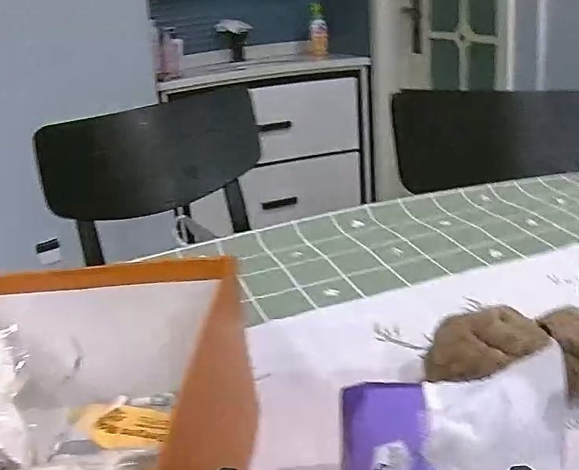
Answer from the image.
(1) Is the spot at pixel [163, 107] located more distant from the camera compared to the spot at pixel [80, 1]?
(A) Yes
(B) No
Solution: (B) No
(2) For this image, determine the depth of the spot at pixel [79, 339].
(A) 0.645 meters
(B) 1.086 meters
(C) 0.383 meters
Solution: (C) 0.383 meters
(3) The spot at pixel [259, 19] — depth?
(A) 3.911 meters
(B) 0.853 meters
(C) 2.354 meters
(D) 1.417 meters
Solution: (C) 2.354 meters
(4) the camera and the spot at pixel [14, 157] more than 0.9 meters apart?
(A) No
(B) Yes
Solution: (B) Yes
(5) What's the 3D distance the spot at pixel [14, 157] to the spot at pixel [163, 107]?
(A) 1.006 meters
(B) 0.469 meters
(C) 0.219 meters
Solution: (A) 1.006 meters
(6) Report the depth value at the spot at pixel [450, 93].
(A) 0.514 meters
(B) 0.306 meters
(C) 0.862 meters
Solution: (C) 0.862 meters
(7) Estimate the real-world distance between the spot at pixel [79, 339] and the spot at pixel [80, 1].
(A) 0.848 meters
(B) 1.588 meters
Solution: (B) 1.588 meters
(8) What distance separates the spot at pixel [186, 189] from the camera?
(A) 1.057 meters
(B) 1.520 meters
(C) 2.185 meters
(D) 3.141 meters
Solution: (A) 1.057 meters
